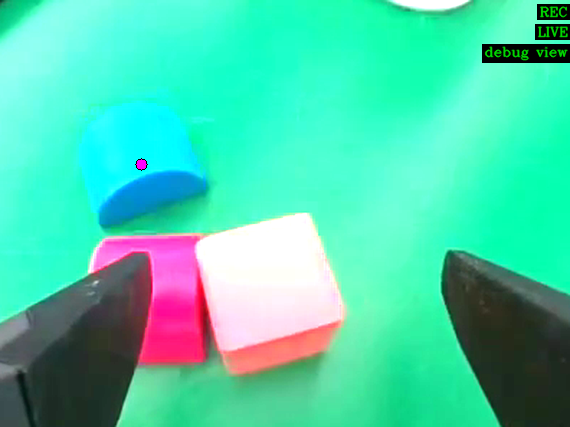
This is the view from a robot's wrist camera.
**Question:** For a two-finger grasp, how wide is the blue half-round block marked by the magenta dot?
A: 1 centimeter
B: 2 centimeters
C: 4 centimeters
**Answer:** C

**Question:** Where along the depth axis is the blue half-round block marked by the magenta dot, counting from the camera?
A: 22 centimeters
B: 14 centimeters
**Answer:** B

